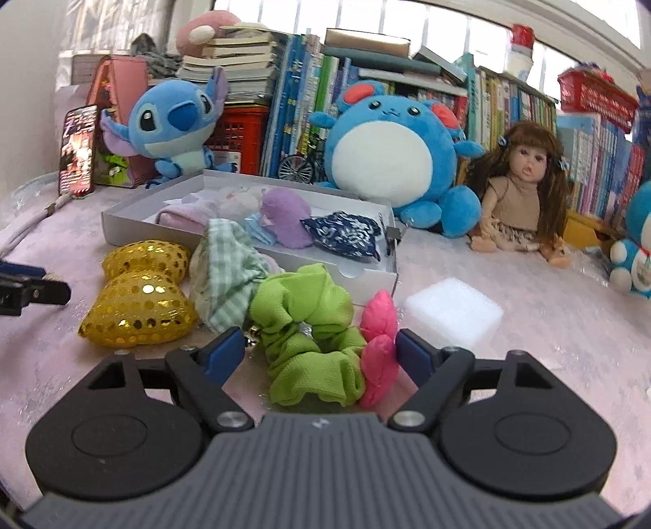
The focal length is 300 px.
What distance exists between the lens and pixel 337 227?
29.5cm

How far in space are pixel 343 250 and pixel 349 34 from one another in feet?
1.425

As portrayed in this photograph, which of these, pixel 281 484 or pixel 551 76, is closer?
pixel 281 484

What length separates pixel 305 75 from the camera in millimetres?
467

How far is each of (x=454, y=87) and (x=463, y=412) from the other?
1.825 ft

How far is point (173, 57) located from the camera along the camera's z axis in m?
0.527

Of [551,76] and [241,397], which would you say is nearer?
[241,397]

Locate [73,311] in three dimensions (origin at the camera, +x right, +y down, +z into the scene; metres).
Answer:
(-0.194, 0.040, 0.174)

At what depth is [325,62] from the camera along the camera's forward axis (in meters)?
0.464

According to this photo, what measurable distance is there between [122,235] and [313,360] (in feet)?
0.772

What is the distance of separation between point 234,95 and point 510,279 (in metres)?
0.519

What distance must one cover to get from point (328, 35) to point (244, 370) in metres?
0.557

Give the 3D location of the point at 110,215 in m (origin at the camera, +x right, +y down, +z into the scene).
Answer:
(-0.213, -0.044, 0.248)

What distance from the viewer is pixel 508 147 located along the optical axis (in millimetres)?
394

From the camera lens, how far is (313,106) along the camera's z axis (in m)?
0.502

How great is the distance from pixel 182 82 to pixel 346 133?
26.4 cm

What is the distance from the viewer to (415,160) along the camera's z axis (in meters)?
0.382

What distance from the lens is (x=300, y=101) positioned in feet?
1.613

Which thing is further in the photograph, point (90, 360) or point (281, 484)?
point (90, 360)

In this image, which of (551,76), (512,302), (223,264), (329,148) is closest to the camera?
(223,264)

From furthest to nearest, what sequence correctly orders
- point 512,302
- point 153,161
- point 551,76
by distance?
point 551,76
point 153,161
point 512,302

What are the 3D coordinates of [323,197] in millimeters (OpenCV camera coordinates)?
(2, -90, 433)

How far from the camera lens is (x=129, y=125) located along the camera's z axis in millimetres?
353
